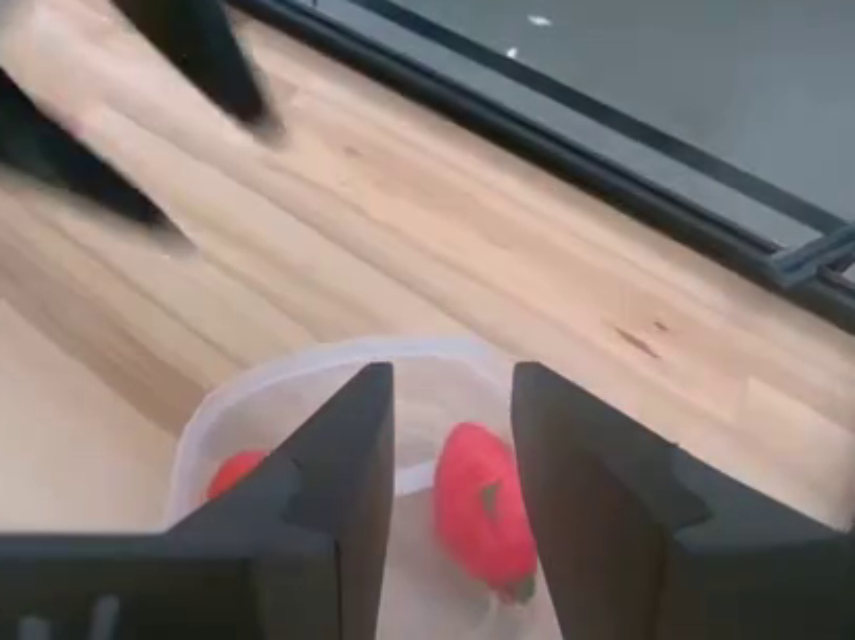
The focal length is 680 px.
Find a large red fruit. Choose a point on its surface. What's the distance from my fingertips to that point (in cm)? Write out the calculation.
Where the fingertips would meet: pixel (464, 383), depth ≈ 10.9 cm
Large red fruit: pixel (483, 534), depth ≈ 28.6 cm
Forward = object depth − fingertip depth = 28.6 − 10.9 = 17.7 cm
Right of the fingertips ≈ 2.5 cm
Down from the fingertips ≈ 9.4 cm
Straight-line distance = √(forward² + right² + down²) = √(17.7² + 2.5² + 9.4²) = 20.2 cm
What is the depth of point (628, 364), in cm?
38.5
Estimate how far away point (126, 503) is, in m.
0.324
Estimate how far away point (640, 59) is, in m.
1.873
